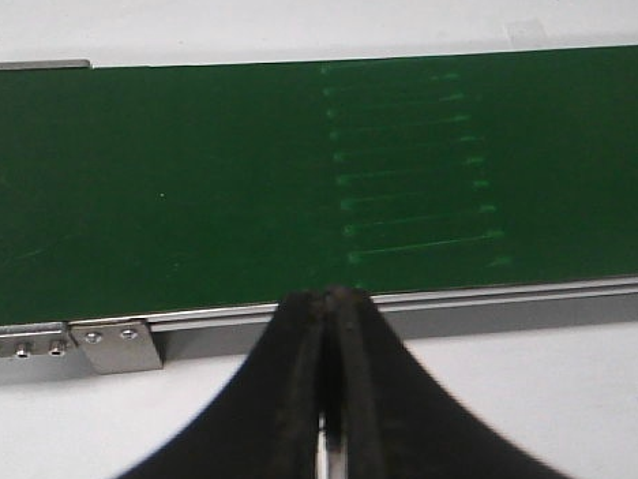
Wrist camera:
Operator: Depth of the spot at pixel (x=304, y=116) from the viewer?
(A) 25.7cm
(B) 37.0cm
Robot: (B) 37.0cm
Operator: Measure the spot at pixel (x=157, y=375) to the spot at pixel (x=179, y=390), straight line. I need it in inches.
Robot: 0.6in
